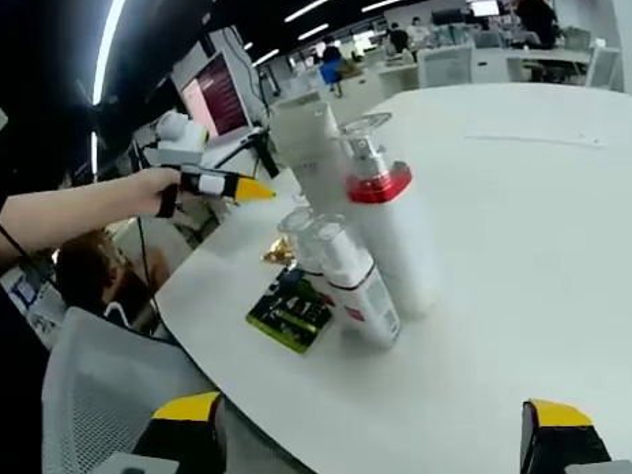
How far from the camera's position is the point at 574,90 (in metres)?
0.547

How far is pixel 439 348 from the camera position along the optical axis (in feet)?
0.649

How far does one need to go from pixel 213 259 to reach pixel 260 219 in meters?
0.120

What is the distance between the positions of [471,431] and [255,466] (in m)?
0.193

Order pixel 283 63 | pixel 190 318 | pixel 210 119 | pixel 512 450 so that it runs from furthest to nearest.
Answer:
pixel 283 63 → pixel 210 119 → pixel 190 318 → pixel 512 450

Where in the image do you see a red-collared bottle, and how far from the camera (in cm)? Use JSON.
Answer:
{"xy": [394, 229], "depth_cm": 18.0}

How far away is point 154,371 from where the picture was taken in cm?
28.3

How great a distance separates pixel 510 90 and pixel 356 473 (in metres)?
1.038

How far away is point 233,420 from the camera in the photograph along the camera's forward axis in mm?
248

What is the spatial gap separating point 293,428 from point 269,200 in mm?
487

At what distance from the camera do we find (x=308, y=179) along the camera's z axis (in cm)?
21.7

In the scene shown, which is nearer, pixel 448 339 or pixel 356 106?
pixel 448 339

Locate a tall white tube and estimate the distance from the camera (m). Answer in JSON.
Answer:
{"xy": [308, 147], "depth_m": 0.199}

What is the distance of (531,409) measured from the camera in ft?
0.214

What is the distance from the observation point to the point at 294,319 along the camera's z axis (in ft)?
0.965

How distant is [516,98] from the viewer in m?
0.602

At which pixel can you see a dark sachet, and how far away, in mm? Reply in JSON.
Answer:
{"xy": [292, 315], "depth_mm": 301}

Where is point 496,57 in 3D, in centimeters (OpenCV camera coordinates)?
(132.9, -150.1, 162.1)

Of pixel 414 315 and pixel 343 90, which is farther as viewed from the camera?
pixel 343 90

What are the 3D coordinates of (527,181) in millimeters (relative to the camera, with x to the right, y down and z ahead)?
(281, -84, 307)
